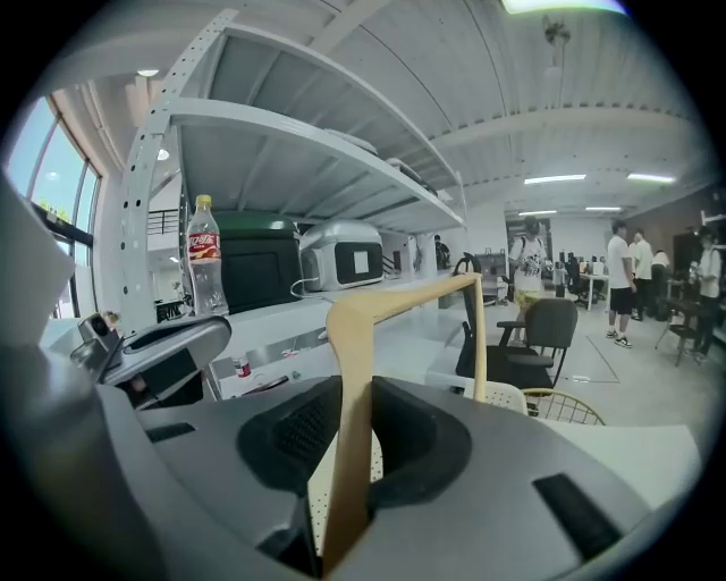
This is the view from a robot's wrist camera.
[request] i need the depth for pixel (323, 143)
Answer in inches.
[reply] 12.7
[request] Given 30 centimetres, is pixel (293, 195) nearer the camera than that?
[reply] nope
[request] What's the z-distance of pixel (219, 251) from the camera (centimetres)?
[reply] 26.0
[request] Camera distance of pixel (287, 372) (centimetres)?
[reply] 69.8
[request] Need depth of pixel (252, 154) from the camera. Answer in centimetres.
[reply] 32.7
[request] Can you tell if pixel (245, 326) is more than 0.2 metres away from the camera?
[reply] yep
